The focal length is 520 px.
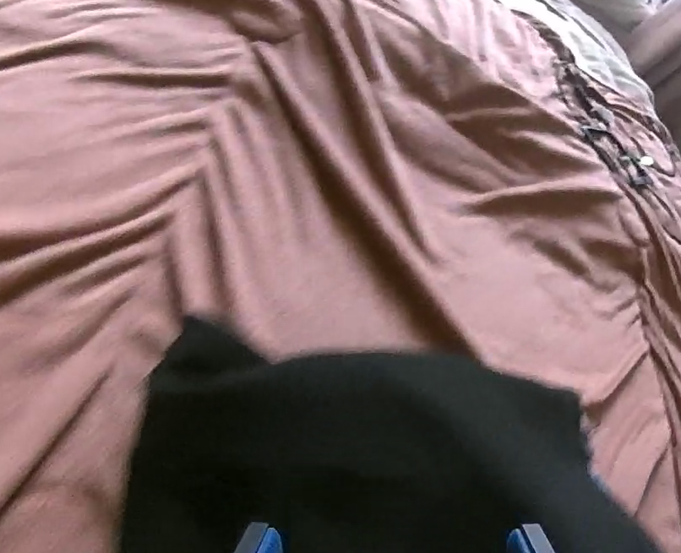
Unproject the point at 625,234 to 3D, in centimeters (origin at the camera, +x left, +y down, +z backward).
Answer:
(-25.9, -5.1, -42.9)

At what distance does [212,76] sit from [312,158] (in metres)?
0.083

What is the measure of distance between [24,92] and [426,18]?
0.387m

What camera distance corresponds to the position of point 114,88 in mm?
256

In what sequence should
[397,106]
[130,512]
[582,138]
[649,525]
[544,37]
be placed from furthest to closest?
[544,37] → [582,138] → [397,106] → [649,525] → [130,512]

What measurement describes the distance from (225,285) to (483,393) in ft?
0.379

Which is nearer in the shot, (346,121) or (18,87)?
(18,87)

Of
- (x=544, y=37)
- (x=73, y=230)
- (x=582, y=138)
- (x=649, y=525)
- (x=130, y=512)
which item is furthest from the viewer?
(x=544, y=37)

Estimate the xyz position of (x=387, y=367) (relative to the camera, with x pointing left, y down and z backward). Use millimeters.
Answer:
(-16, 31, -176)

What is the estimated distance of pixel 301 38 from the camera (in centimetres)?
34.9

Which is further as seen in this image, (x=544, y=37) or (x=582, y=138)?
(x=544, y=37)

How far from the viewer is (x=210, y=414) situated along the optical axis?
0.492 feet

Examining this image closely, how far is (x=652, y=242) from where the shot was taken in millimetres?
452

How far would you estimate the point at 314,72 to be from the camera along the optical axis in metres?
0.335

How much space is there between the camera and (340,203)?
0.283 metres

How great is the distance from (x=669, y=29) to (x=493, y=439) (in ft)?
4.997

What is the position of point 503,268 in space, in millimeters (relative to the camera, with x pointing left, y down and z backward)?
(-106, -8, -328)

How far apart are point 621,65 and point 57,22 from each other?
37.76 inches

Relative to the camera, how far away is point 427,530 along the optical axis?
0.148 m

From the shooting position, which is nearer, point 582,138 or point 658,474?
point 658,474

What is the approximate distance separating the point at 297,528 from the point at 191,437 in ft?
0.141

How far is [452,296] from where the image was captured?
0.283m

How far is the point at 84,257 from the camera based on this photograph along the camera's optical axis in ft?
0.634
